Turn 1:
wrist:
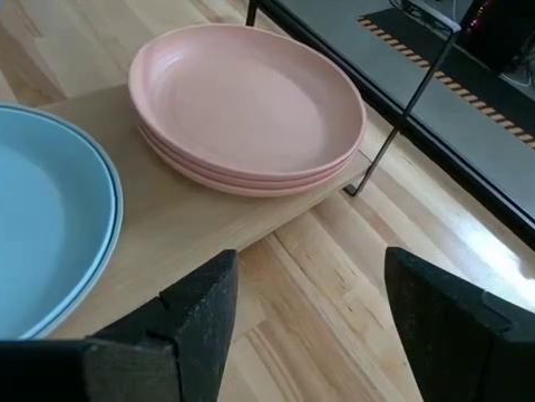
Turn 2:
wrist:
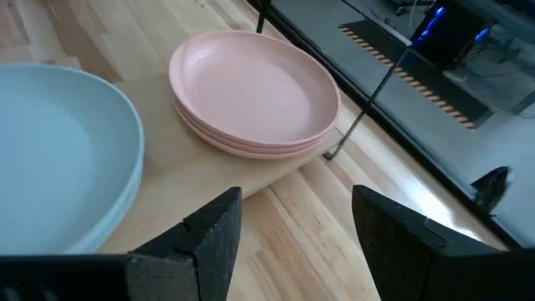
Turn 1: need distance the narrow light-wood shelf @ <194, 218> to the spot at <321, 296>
0.12 m
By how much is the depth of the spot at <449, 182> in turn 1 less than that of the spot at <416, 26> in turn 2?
2.83 m
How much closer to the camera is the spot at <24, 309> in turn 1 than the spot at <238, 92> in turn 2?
0.13 m
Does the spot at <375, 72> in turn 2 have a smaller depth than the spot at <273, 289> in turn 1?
nope
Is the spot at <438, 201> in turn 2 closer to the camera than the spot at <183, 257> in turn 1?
nope
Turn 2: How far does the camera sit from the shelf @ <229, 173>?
0.28 m
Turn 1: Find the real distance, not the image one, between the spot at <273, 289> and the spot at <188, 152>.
0.13 m
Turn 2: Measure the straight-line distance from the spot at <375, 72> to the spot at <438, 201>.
2.30 m
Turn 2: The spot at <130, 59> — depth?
0.41 m
